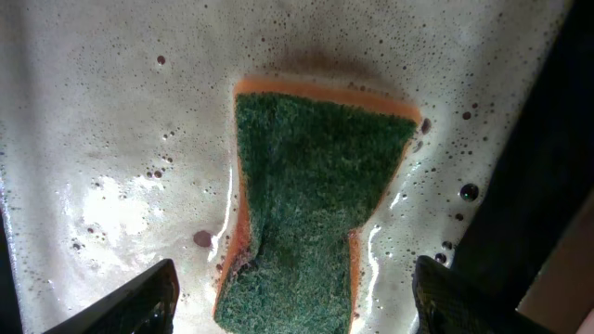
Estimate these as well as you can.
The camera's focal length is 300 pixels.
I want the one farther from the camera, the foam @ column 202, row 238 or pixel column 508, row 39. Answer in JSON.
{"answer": "foam @ column 202, row 238"}
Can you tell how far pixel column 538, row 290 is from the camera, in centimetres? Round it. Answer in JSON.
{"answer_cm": 11}
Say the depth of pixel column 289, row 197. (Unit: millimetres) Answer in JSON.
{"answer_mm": 89}
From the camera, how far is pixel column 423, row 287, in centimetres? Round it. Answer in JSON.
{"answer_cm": 9}
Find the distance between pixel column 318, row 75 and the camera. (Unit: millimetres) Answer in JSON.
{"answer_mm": 93}
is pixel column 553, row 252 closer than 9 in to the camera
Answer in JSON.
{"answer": true}
